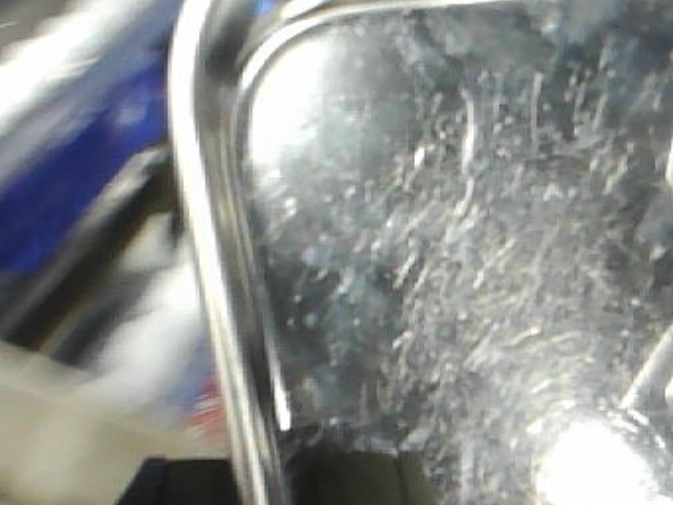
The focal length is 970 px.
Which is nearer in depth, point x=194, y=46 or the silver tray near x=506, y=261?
point x=194, y=46
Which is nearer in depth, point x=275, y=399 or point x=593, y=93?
point x=275, y=399
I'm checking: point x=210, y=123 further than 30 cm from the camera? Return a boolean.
false
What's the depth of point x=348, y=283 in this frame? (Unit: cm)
14.4 cm
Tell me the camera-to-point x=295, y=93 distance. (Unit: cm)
14.6 cm
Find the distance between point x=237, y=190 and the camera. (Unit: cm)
13.8 cm
